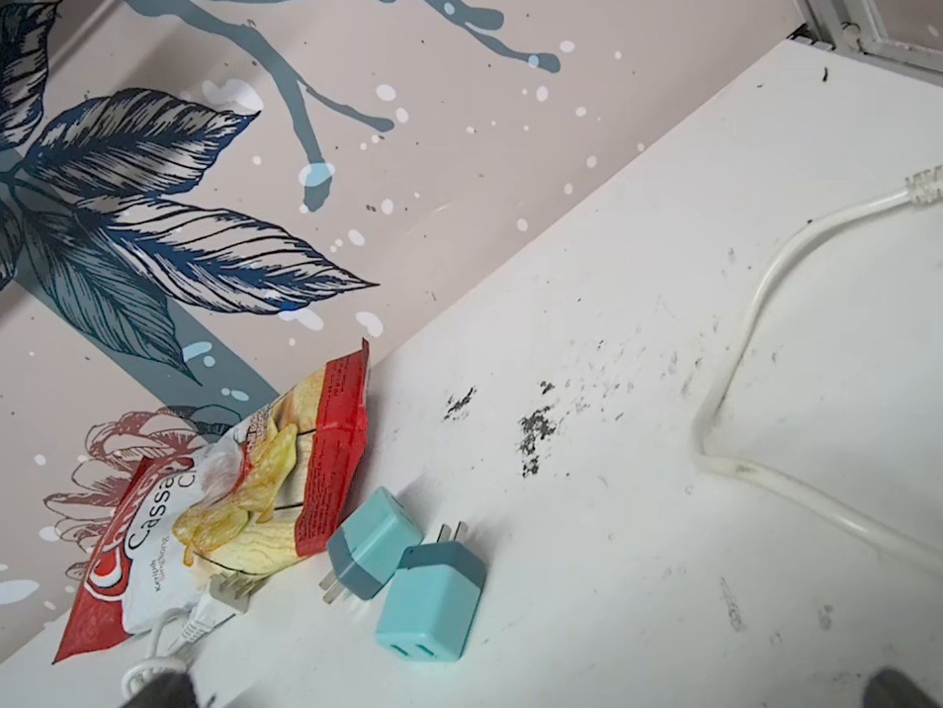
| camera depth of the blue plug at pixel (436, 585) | 12.1 inches |
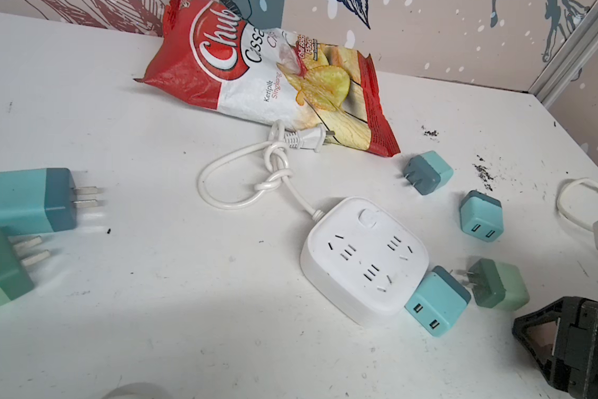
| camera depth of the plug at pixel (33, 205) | 9.6 inches |
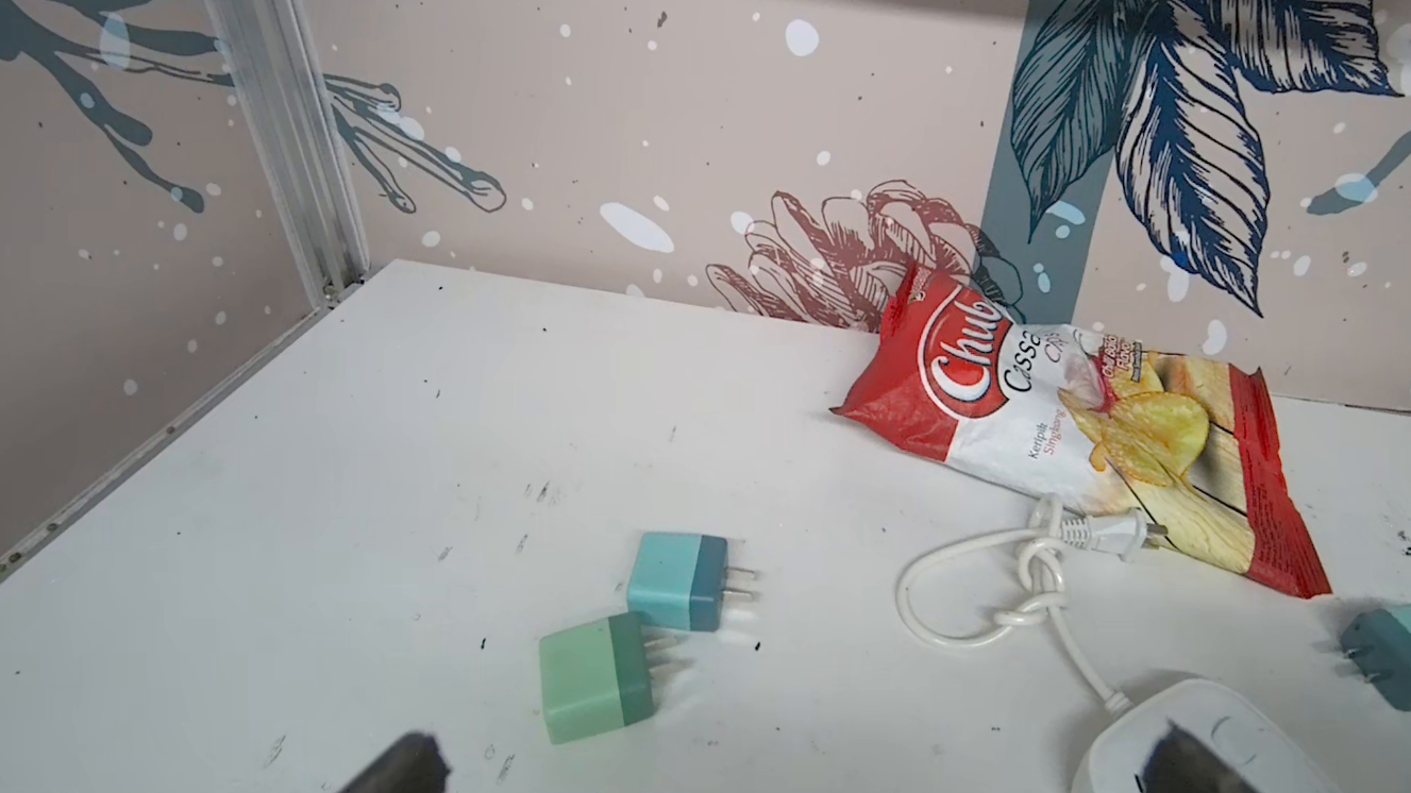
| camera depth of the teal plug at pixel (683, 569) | 14.2 inches |
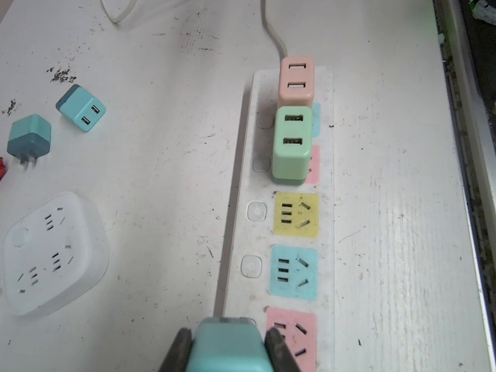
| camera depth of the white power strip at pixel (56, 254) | 9.5 inches |
